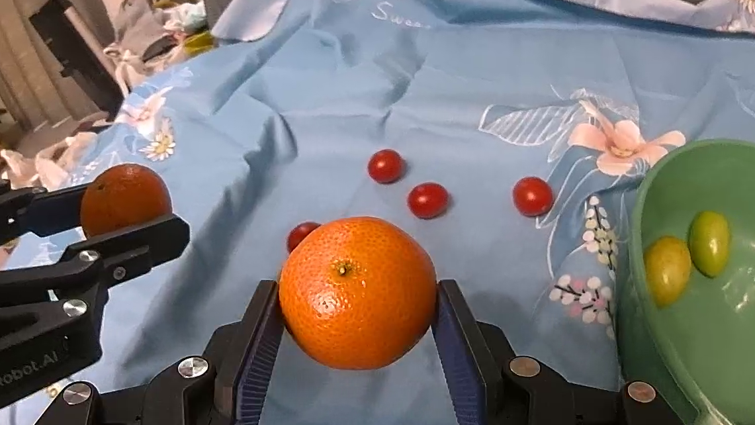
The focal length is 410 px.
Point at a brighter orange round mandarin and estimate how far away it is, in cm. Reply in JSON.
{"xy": [358, 290], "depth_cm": 9.6}
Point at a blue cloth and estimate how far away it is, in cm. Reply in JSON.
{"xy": [491, 81], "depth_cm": 40.2}
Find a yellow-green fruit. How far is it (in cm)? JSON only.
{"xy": [667, 261], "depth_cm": 18.7}
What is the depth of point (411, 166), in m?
0.337
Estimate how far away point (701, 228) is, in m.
0.198
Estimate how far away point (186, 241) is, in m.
0.147
